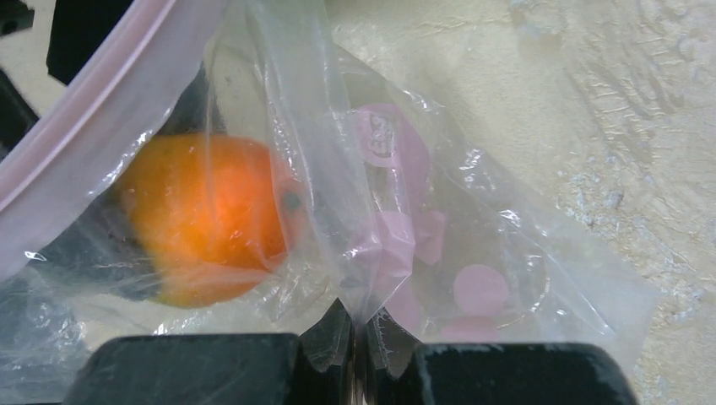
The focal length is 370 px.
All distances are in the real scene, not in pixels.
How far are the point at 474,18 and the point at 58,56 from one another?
0.630 ft

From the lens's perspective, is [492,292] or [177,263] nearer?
[177,263]

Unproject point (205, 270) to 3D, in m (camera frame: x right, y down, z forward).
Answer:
(-0.047, 0.019, 0.108)

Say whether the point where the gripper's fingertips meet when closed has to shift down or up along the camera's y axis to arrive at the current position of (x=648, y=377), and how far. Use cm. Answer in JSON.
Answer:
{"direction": "down", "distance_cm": 4.9}

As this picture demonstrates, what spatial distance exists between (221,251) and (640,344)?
0.665 ft

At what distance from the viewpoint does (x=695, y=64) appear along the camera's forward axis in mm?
178

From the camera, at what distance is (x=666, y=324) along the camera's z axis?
17.9 cm

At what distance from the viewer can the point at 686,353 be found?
6.98 inches

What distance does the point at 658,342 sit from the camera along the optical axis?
0.18 metres

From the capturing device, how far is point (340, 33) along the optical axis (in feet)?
0.71

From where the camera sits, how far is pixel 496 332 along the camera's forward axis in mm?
190

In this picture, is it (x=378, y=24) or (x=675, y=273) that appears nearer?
(x=675, y=273)

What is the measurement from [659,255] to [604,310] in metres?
0.04

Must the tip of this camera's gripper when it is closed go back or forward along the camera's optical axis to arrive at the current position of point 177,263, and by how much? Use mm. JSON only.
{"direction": "back", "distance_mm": 40}

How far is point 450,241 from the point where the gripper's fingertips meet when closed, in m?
0.07

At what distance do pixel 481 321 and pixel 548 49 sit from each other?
148mm

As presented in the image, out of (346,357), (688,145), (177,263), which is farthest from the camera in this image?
(688,145)

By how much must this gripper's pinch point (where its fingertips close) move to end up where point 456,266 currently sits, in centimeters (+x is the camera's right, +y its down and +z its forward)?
(5.1, -0.5, 4.8)

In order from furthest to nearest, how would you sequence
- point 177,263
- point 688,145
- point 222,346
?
point 688,145 → point 177,263 → point 222,346

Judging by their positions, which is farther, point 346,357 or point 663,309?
point 663,309

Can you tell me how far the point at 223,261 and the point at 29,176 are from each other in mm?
49

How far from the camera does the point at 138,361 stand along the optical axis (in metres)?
0.03

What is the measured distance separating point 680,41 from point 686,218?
8.8 centimetres

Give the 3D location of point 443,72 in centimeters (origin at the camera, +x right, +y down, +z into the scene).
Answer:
(4.4, -7.5, 20.5)

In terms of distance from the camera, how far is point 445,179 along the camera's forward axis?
0.20 m

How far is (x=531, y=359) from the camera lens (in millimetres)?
33

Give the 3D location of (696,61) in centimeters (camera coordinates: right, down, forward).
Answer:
(16.3, -7.2, 17.8)
